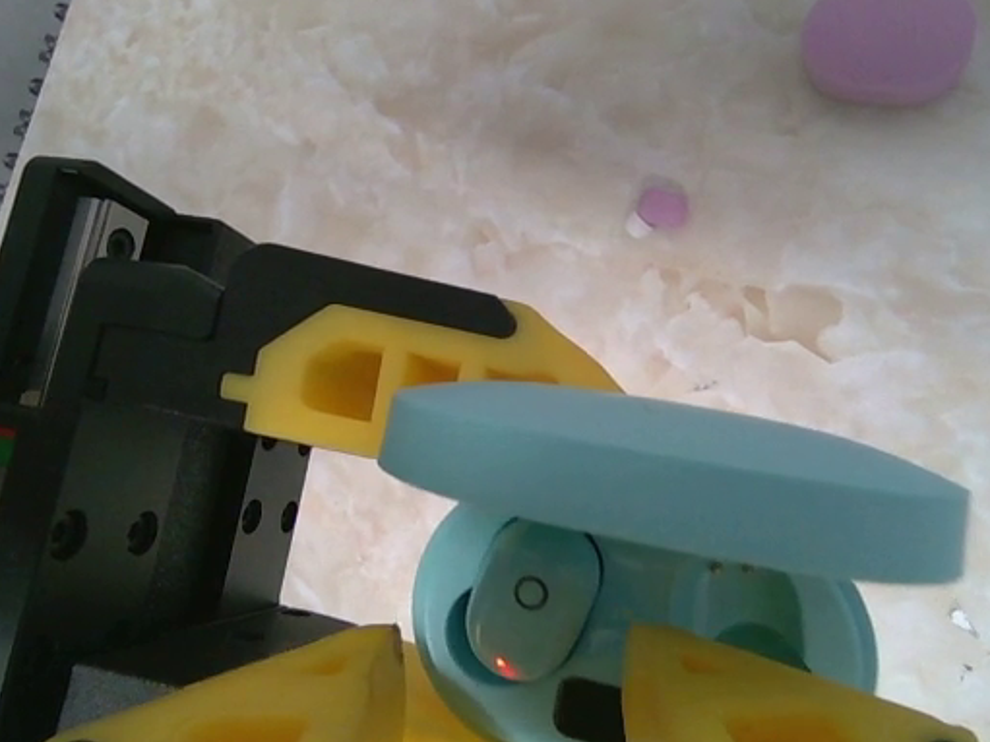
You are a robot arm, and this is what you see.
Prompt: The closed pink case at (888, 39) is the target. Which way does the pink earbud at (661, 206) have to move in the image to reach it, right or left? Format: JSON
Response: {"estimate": "right"}

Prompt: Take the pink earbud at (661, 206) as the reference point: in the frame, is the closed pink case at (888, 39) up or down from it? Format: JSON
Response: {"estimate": "up"}

